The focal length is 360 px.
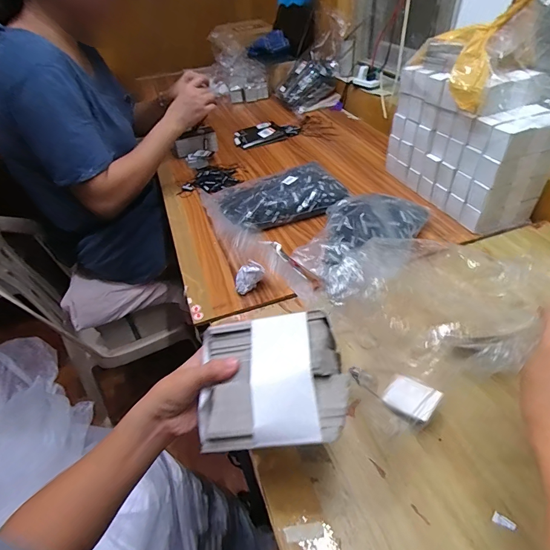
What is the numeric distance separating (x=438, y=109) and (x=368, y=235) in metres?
0.282

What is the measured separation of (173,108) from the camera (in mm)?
762

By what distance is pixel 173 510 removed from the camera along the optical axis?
786 mm

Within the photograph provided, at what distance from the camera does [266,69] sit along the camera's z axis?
1.278m

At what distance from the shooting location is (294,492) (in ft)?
1.170

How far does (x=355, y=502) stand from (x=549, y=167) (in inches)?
23.29

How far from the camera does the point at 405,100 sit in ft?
2.338

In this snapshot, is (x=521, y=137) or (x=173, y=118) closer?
(x=521, y=137)

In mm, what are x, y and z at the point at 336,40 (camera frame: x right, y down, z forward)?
(186, -710, 1082)

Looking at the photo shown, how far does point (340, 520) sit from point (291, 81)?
1.181 meters

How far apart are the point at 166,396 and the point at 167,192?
1.986 feet

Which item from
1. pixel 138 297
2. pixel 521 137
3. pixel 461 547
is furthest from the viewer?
pixel 138 297

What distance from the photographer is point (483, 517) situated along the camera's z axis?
13.23 inches

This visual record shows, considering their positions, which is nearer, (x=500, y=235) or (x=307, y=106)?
(x=500, y=235)

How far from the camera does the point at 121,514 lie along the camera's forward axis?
0.685 m

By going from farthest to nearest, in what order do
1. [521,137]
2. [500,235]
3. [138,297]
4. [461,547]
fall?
[138,297]
[500,235]
[521,137]
[461,547]

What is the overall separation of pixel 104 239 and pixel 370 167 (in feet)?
2.179

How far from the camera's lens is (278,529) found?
1.098ft

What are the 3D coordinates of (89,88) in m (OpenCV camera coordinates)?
(-0.377, -0.382, 0.723)

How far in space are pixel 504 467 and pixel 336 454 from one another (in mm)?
161

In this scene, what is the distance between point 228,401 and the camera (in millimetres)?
291

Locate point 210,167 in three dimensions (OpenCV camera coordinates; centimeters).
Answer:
(-16.2, -26.9, 90.0)

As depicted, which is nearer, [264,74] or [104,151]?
[104,151]
